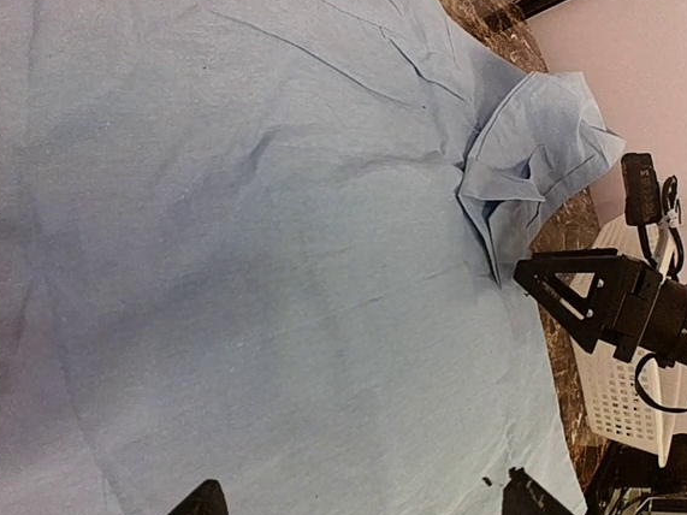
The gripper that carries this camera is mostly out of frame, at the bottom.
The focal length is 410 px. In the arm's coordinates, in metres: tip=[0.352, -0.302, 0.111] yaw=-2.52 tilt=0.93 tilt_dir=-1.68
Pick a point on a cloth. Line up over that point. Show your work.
Cloth: pixel (242, 292)
Going straight down, the gripper lands at: (221, 446)
Offset right in the picture ≈ 0.008 m
Offset up in the picture ≈ 0.067 m
Picture right, in the arm's axes = (cos(yaw), sin(yaw)) = (cos(-2.52), sin(-2.52)) = (-0.813, -0.582)
Picture up, in the arm's axes = (-sin(yaw), cos(yaw)) = (0.582, -0.813)
Move = offset right · picture right + offset up · picture up = 0.008 · (-0.813, -0.582) + 0.067 · (0.582, -0.813) = (0.032, -0.059) m
Target = tip + move = (0.352, -0.302) + (0.032, -0.059) = (0.384, -0.361) m
Distance to move = √(0.032² + (-0.059)²) = 0.067 m
Lined up before the move (within 0.02 m)? 0.067 ≥ 0.02, so no
